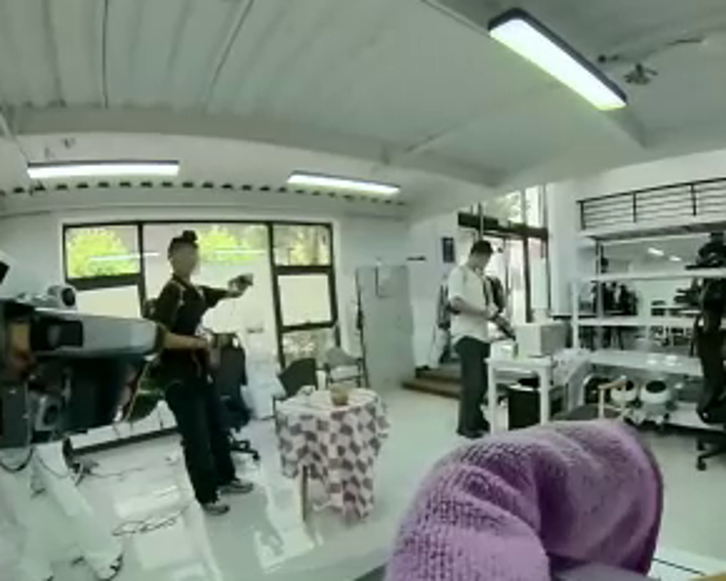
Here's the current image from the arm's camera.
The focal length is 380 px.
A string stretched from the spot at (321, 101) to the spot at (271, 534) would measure eleven feet.
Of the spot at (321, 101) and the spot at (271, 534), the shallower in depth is the spot at (271, 534).
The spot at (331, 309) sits twenty feet from the camera.
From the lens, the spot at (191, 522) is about eight feet away.
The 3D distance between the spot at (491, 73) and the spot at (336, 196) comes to twelve feet.
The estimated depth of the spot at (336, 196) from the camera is twenty feet.
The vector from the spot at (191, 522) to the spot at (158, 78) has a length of eleven feet.
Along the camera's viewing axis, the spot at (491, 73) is nine feet out.
